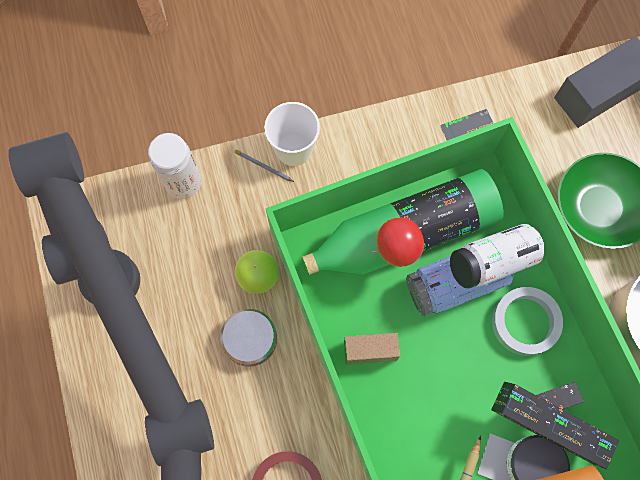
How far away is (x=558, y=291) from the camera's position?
4.074ft

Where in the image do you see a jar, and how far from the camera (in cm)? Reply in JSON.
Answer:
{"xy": [174, 165], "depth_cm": 115.8}

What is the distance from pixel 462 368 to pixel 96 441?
0.56 meters

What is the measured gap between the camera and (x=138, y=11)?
237.5 cm

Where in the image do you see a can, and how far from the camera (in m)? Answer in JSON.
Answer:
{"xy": [248, 337], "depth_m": 1.192}

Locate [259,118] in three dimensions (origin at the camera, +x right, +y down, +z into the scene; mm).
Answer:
(-175, -351, 2277)

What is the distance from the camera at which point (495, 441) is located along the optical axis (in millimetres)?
1176

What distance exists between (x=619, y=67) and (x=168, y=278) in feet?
2.62

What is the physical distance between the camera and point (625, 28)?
2.35 metres

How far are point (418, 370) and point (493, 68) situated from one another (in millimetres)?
1362

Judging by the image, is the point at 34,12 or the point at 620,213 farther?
the point at 34,12

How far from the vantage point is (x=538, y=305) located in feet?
4.05

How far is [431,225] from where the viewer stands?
1186mm

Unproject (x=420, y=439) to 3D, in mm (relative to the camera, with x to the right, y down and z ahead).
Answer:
(150, 299, 1181)

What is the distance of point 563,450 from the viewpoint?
1.14 meters

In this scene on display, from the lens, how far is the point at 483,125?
1322 millimetres

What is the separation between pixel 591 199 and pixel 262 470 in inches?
26.55

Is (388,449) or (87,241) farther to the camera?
(388,449)

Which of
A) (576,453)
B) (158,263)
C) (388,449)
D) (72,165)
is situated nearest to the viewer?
(72,165)
